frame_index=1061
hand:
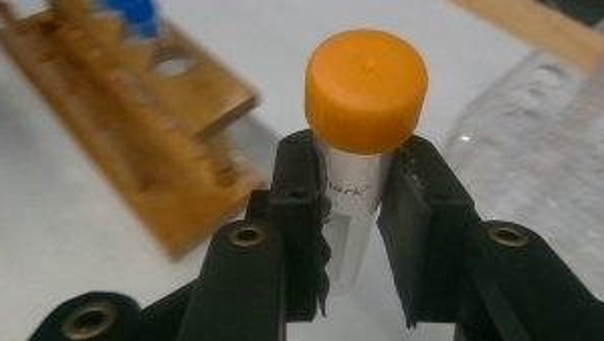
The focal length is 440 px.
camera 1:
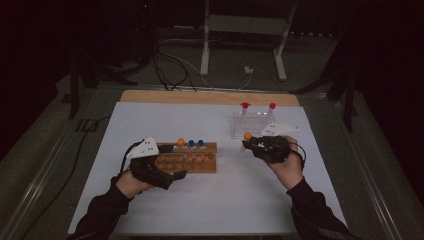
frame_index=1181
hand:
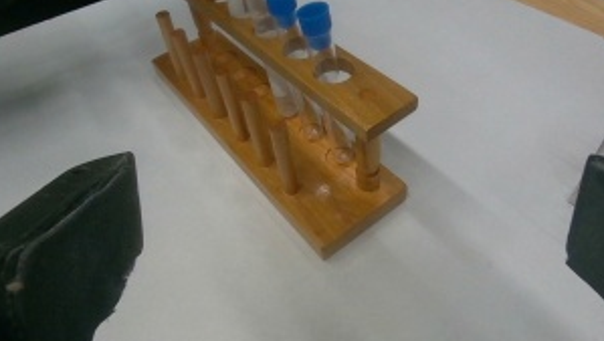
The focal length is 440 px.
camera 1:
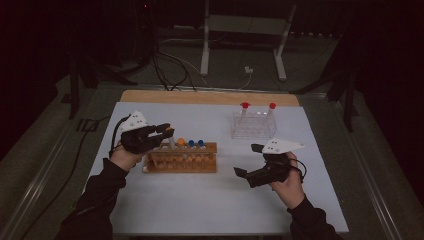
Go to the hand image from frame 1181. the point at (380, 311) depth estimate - 24 cm
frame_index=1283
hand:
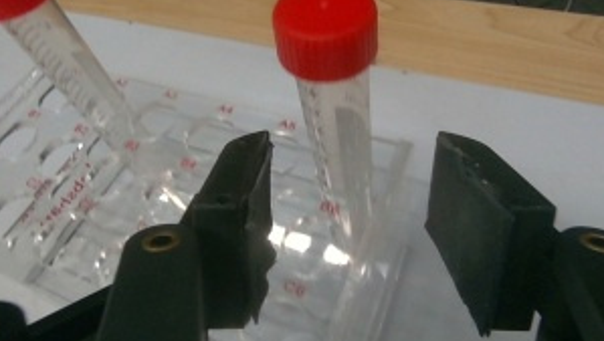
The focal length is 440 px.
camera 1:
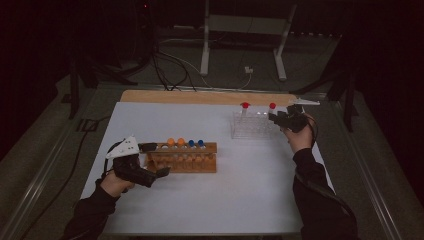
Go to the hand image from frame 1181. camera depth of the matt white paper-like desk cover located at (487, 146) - 30 cm
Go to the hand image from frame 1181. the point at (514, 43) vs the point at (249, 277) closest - the point at (249, 277)
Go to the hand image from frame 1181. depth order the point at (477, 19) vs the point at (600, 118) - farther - the point at (477, 19)
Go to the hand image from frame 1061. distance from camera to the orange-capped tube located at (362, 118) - 7 cm
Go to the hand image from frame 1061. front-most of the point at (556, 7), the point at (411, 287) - the point at (411, 287)
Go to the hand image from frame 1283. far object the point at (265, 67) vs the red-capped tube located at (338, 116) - the point at (265, 67)
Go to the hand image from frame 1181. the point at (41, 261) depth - 6 cm
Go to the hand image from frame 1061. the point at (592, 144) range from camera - 21 cm
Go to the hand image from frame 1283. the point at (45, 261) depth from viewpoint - 13 cm
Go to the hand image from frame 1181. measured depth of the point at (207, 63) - 29 cm
